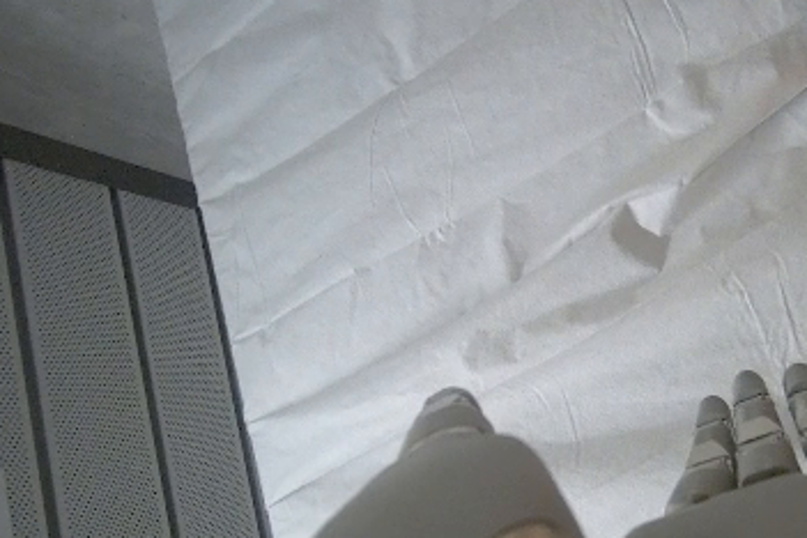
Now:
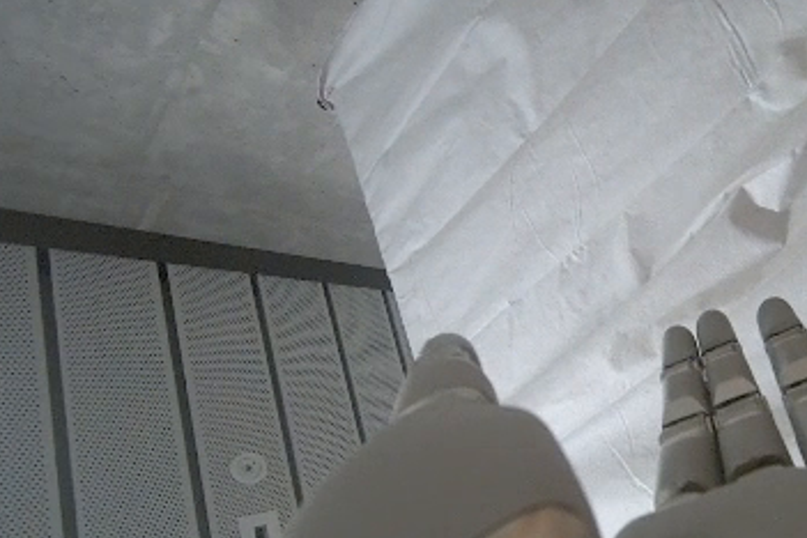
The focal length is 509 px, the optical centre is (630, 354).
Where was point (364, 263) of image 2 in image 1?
[172, 173]
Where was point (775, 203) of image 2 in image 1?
[657, 228]
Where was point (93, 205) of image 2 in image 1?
out of view
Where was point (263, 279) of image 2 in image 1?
[13, 168]
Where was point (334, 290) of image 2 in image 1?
[127, 201]
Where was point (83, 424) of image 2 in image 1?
out of view
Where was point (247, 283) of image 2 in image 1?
out of view
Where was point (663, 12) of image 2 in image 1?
out of view
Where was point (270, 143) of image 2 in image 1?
out of view
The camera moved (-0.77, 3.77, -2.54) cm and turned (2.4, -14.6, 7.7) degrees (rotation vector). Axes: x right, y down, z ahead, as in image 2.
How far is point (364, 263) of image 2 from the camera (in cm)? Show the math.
In image 1: (172, 173)
Lens distortion: small, but non-square pixels can throw off triangulation
Depth ~ 173.6 cm
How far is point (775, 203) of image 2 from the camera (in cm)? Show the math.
In image 1: (657, 228)
Lens distortion: small, but non-square pixels can throw off triangulation
Depth ~ 57.5 cm
